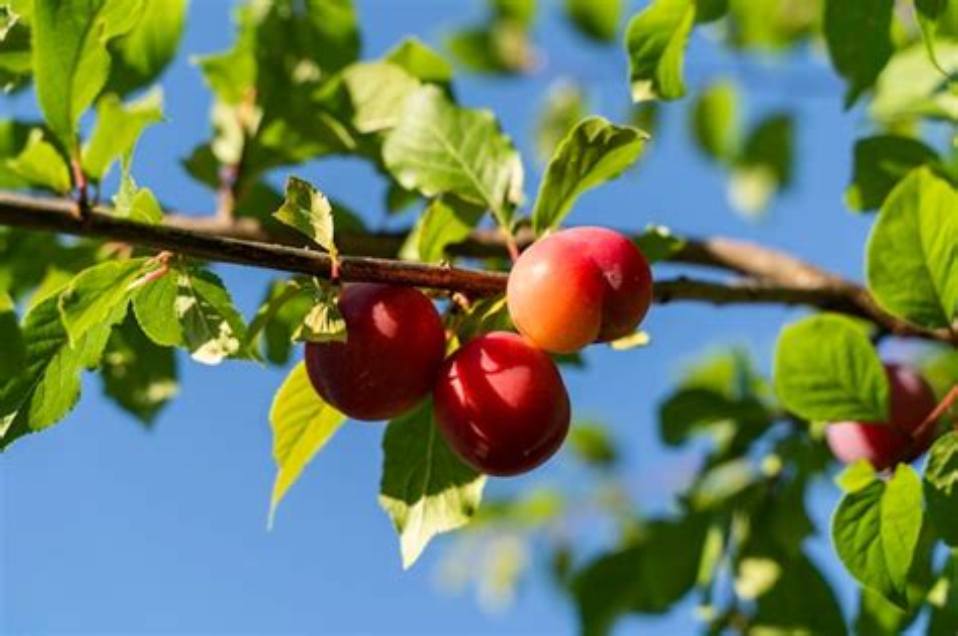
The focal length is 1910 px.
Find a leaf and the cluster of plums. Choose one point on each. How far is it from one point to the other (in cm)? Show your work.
Leaf: at (425, 483), depth ≈ 54.5 cm
Cluster of plums: at (492, 366), depth ≈ 49.2 cm
Gap in the image plane ≈ 4.0 cm
Depth gap = 54.5 - 49.2 = 5.3 cm
Total distance = sqrt(gap in the image plane^2 + depth gap^2) = sqrt(4.0^2 + 5.3^2) = 6.6 cm
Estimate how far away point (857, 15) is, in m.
0.580
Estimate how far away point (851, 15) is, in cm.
58.1
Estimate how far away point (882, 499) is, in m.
0.539
